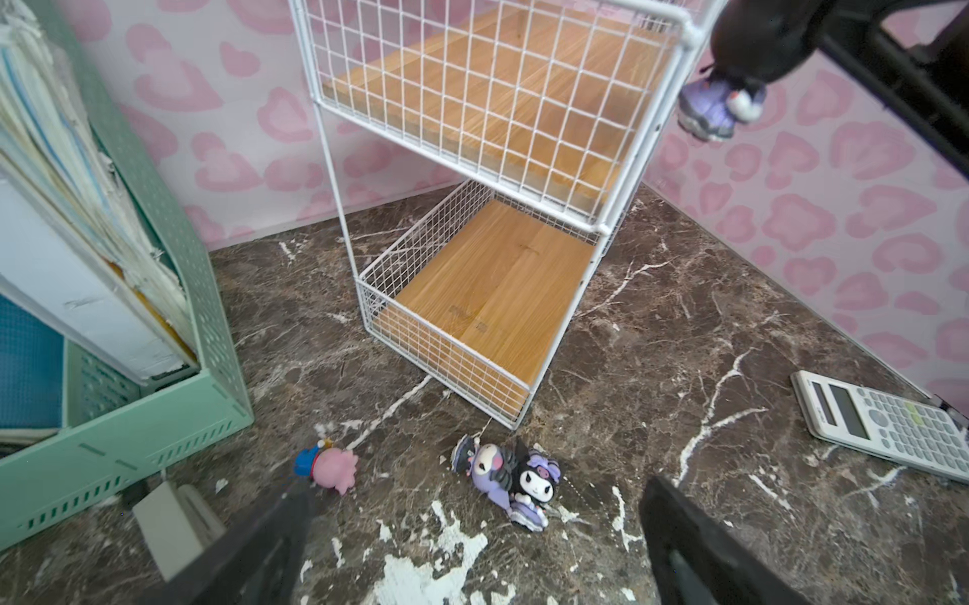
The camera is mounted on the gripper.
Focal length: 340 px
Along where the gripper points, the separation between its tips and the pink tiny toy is 13.4 centimetres.
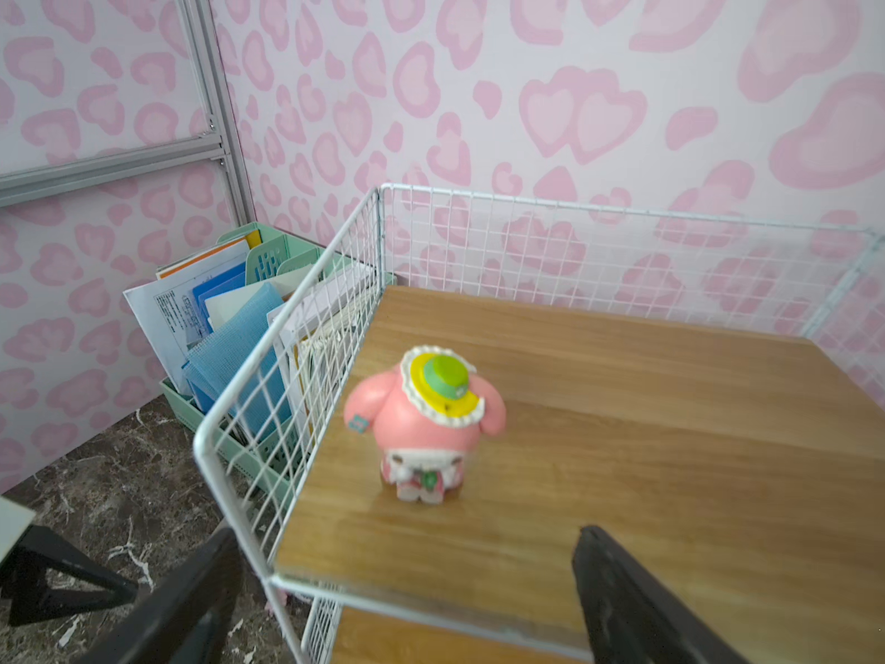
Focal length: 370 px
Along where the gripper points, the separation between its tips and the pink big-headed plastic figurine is 3.7 centimetres.
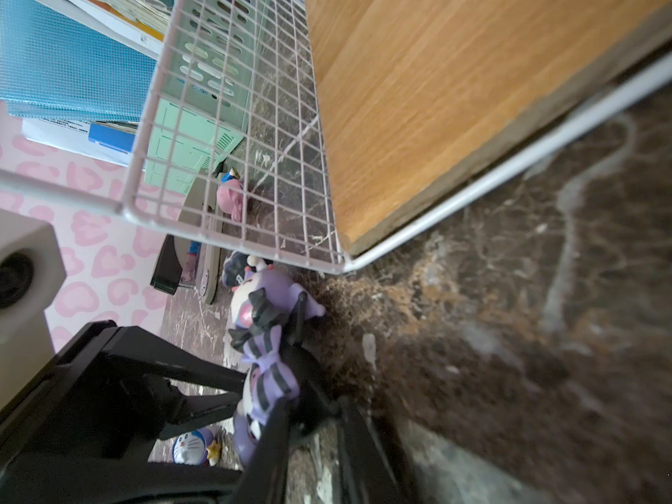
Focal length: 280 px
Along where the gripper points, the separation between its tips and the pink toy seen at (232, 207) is 17.2 centimetres.
